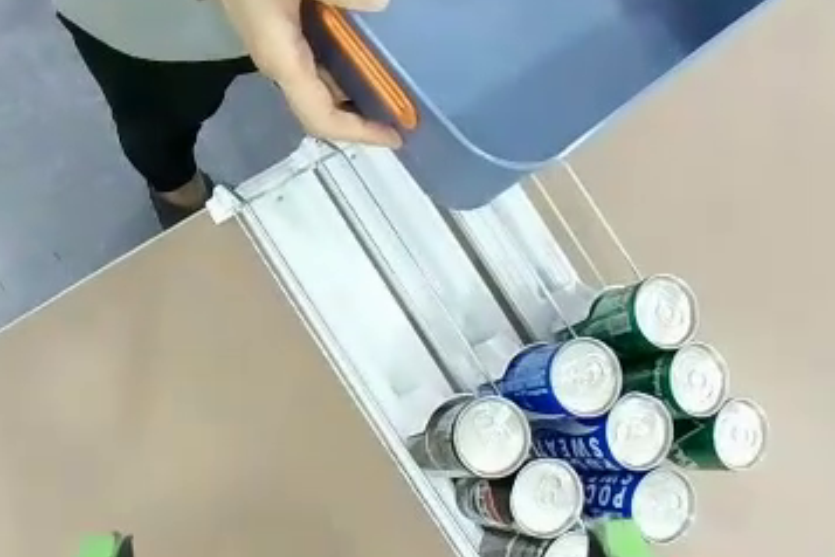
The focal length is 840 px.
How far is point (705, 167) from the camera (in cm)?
75.0
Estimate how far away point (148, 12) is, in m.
0.62
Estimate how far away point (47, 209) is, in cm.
146.4
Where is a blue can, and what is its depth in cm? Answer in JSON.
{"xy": [658, 502], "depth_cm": 52.0}
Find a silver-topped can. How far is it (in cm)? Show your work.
Pixel: (560, 380)
Edges: (557, 345), (557, 415)
Apparent size = 415 - 345 = 70 px
Real size ≈ 4.5 cm
Distance from the camera = focal length * real size / apparent size = 840 * 4.5 / 70 = 54.0 cm
